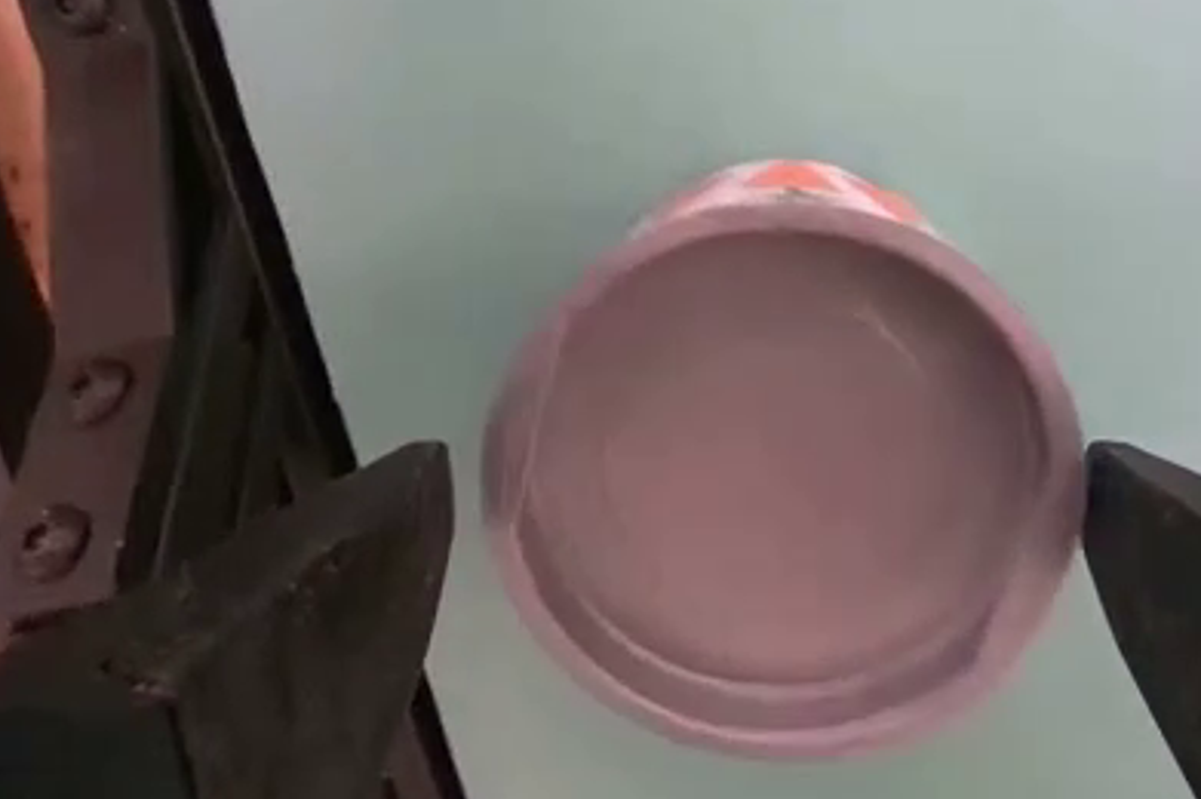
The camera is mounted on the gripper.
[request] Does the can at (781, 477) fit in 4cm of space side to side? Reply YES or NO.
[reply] NO
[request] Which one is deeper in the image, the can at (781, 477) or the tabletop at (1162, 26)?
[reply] tabletop
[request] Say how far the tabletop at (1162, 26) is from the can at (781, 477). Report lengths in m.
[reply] 0.090
